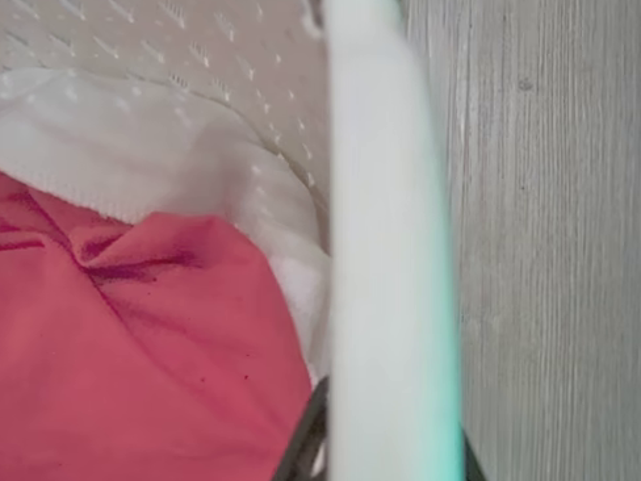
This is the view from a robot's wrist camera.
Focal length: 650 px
- depth of pixel (75, 34): 164 millimeters
- distance from camera to pixel (17, 146): 169 millimeters
- Euclidean distance pixel (17, 146) to pixel (514, 104): 222 millimeters
- depth offset pixel (494, 414) relative to pixel (177, 0): 133 millimeters
